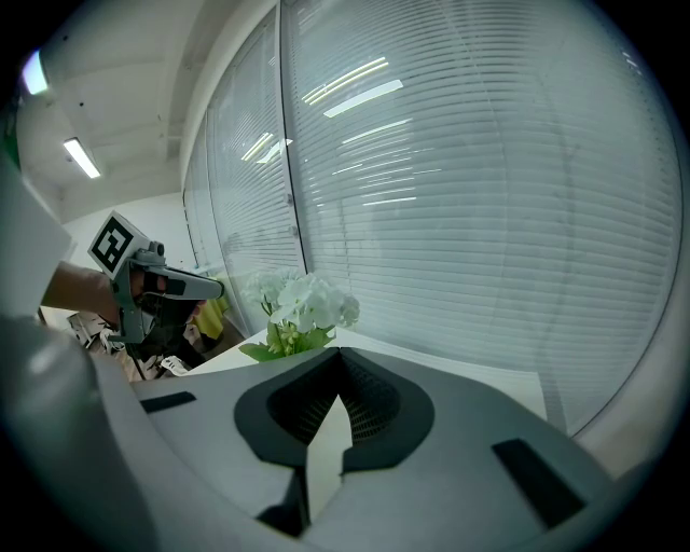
**Are the camera and pixel (217, 258) separated by more than 3000mm?
Options: Yes | No**
No

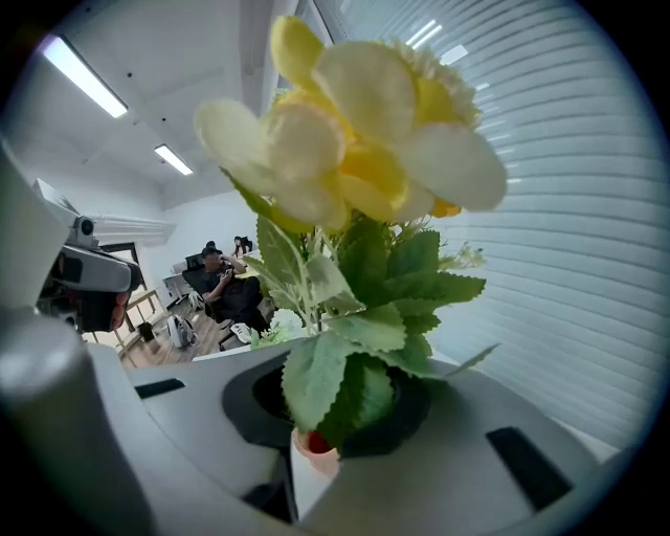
**Are the camera and pixel (191, 305) separated by more than 1200mm?
Options: Yes | No**
Yes

